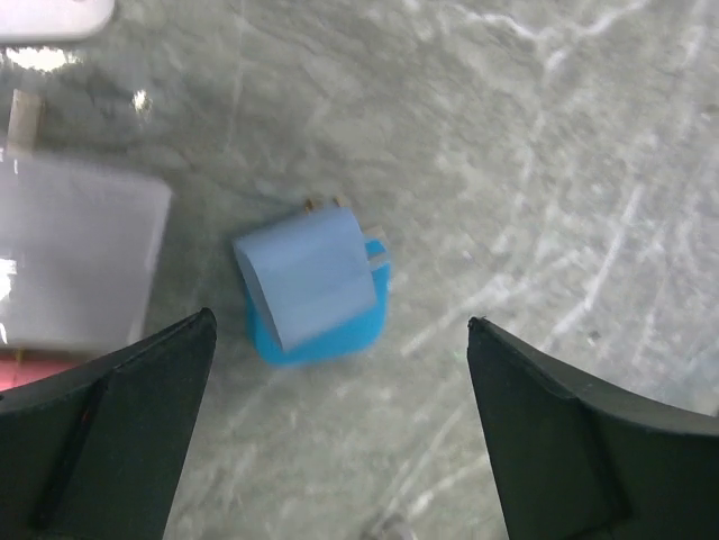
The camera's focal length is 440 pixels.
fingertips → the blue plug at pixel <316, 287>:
2 centimeters
